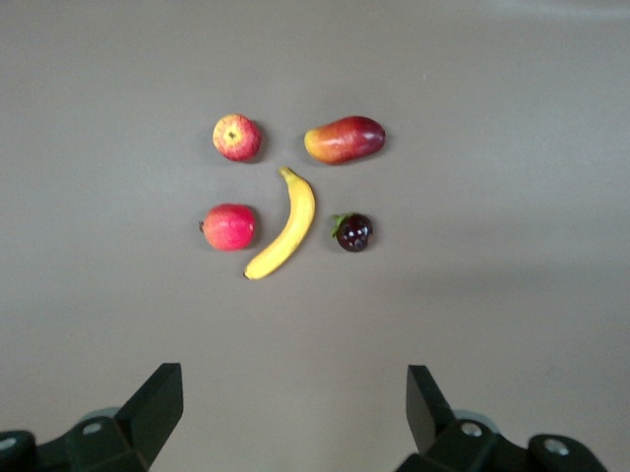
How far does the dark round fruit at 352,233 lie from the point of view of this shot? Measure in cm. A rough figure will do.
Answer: 58 cm
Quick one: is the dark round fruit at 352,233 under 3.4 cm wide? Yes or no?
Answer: No
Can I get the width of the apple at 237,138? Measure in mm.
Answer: 69 mm
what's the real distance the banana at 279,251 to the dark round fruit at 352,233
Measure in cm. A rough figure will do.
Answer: 12 cm
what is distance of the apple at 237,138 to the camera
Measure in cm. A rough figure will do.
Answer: 56 cm
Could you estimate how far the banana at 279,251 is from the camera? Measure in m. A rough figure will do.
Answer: 0.61 m
